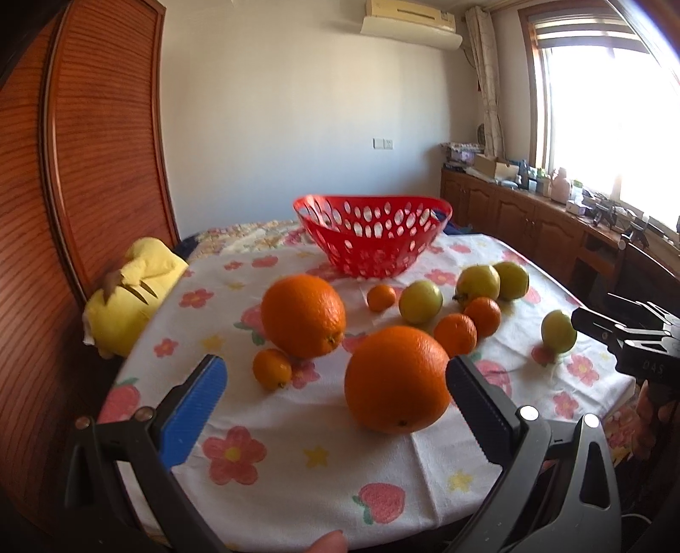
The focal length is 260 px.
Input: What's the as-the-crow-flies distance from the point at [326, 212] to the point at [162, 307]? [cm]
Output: 32.9
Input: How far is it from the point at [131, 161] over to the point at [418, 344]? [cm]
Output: 114.9
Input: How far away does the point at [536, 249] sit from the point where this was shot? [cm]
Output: 123.2
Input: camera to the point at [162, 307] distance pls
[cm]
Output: 33.3
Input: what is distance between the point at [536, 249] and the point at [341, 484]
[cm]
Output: 165.5
